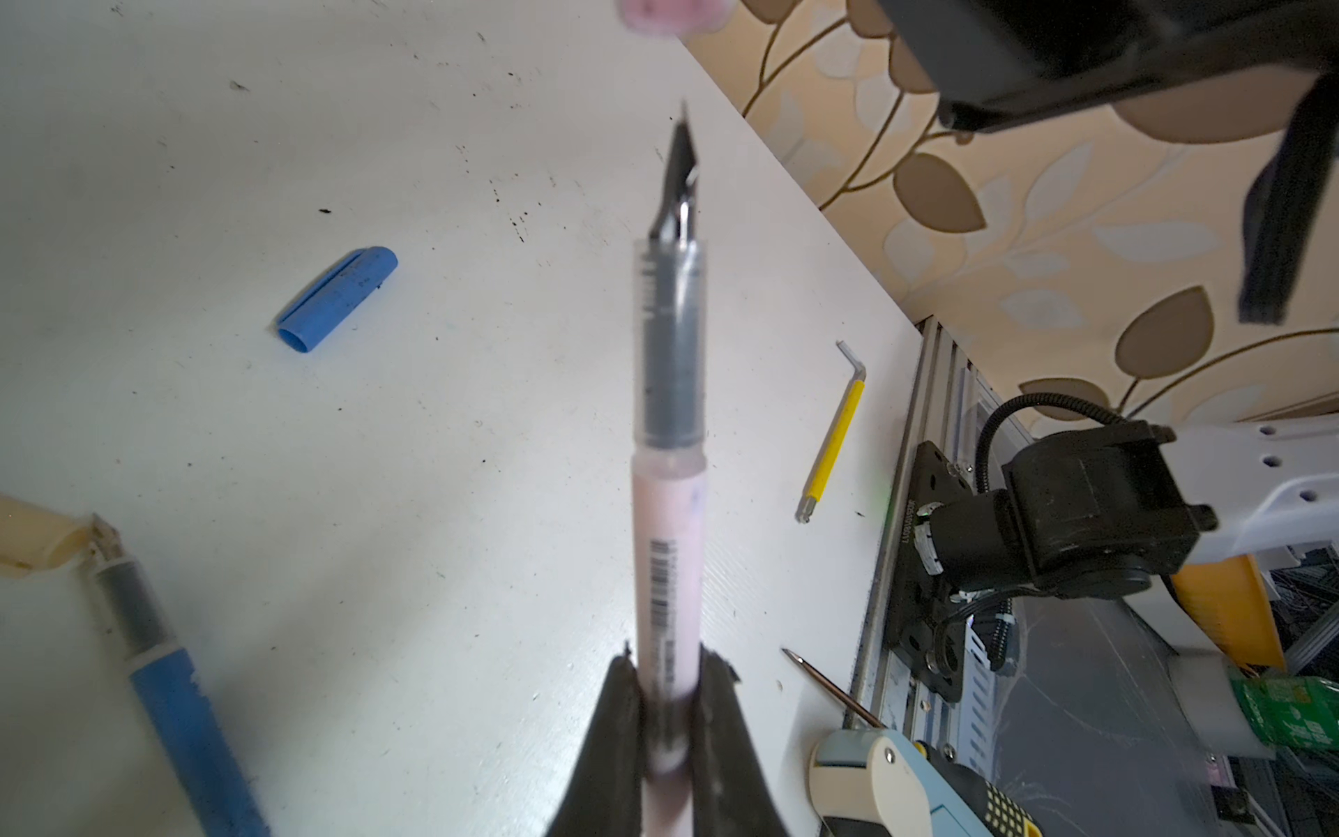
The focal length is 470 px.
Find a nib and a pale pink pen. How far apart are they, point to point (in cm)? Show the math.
Nib: pixel (671, 228), depth ~ 5.9 cm
Pale pink pen: pixel (671, 294), depth ~ 6.1 cm
Gap in the image plane ~ 0.8 cm
Depth gap = 6.1 - 5.9 = 0.2 cm
Distance = sqrt(gap in the image plane**2 + depth gap**2) = sqrt(0.8**2 + 0.2**2) = 0.8 cm
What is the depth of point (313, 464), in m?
0.18
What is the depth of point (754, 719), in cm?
24.0
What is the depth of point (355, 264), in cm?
20.5
